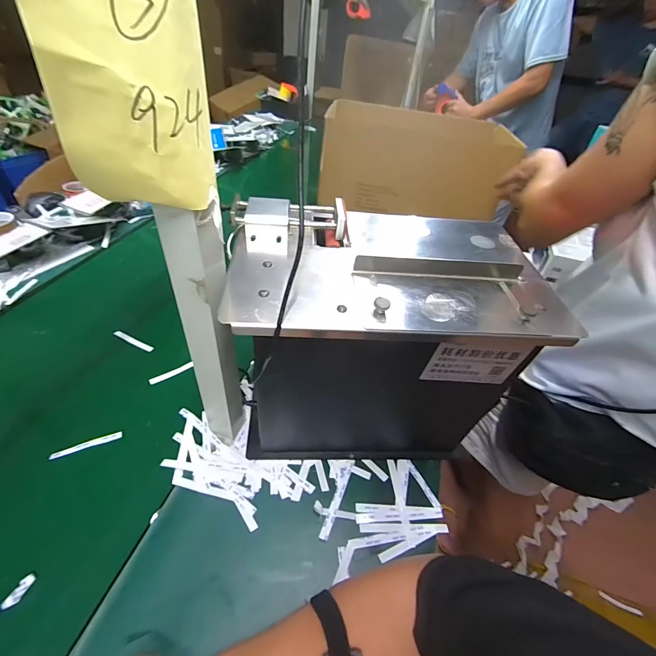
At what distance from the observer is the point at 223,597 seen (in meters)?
0.382

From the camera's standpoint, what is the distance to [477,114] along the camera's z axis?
4.483 feet

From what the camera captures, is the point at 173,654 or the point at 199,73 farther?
the point at 173,654

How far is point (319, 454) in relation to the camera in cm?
50.3

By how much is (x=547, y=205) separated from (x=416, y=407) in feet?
1.113

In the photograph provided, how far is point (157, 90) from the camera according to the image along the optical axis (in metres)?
0.195

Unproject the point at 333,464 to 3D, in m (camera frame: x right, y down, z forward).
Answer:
(0.009, 0.202, 0.501)

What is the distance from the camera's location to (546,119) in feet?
4.704

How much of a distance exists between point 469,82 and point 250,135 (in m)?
1.067

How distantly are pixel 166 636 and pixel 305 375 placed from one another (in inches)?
12.09

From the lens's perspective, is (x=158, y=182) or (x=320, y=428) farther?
(x=320, y=428)

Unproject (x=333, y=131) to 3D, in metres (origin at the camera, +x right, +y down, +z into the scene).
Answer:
(0.015, -0.504, 0.858)

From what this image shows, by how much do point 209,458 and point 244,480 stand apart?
0.197 ft

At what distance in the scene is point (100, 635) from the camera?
0.339m

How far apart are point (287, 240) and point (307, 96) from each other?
207.6cm

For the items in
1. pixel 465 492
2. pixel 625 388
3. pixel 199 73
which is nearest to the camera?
pixel 199 73

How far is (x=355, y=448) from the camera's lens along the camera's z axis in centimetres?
51.0

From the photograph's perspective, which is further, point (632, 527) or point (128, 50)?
point (632, 527)

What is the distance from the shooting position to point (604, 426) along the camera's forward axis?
0.491 meters

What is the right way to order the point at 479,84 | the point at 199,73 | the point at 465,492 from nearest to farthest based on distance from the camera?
the point at 199,73, the point at 465,492, the point at 479,84

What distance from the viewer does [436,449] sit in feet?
1.651

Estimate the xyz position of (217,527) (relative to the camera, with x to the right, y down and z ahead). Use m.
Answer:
(-0.139, 0.250, 0.426)

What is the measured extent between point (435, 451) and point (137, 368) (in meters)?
0.522
